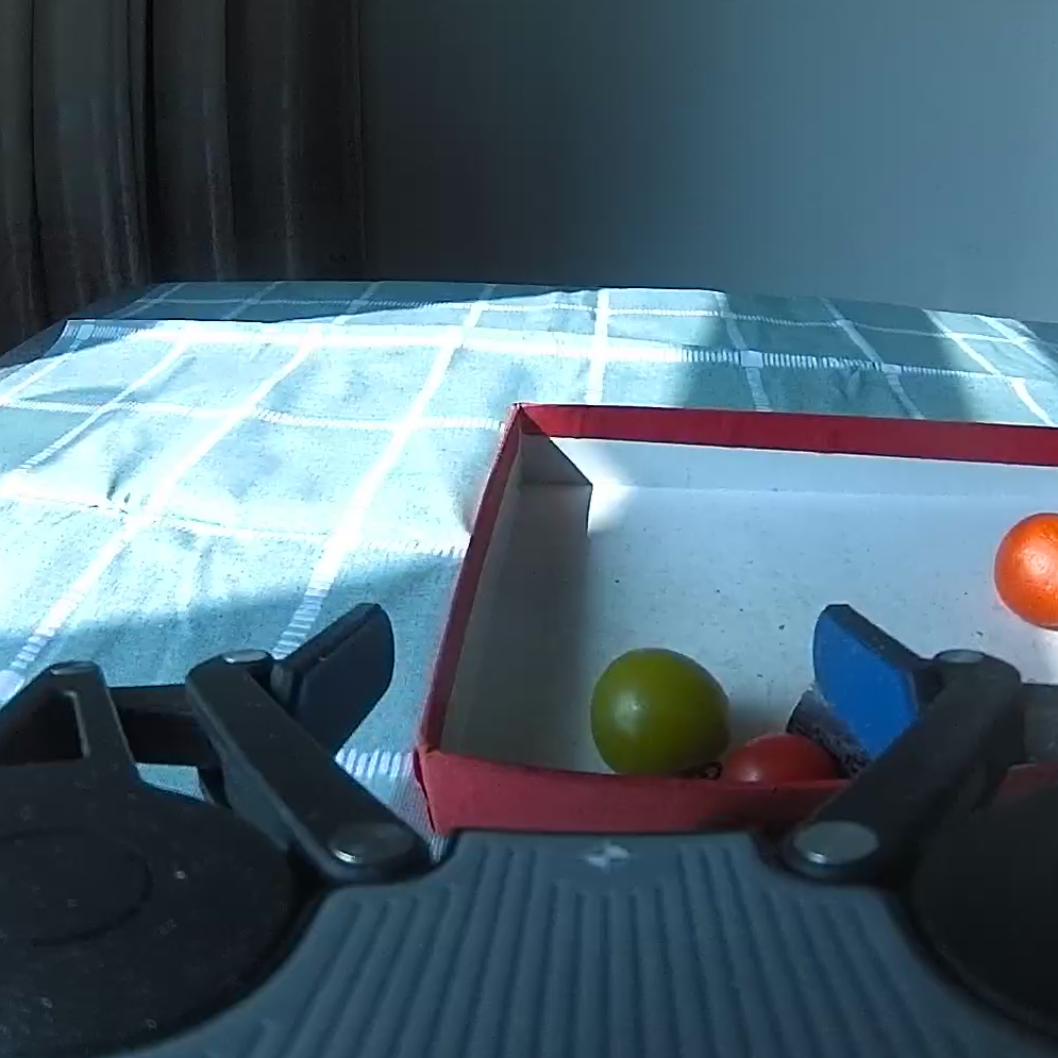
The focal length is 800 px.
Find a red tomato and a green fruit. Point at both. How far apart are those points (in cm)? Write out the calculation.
Red tomato: pixel (777, 760), depth: about 17.0 cm
Green fruit: pixel (657, 709), depth: about 17.9 cm
Difference across the image: about 3.0 cm
Depth difference = 17.9 - 17.0 = 0.9 cm
Straight-line distance = sqrt(difference across the image^2 + depth difference^2) = sqrt(3.0^2 + 0.9^2) = 3.1 cm
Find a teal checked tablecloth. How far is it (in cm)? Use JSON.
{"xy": [150, 473], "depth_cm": 31.7}
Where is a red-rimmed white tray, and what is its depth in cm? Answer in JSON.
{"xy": [820, 431], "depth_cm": 32.9}
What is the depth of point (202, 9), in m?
0.781
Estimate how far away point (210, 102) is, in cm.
83.8
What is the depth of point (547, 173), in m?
1.173
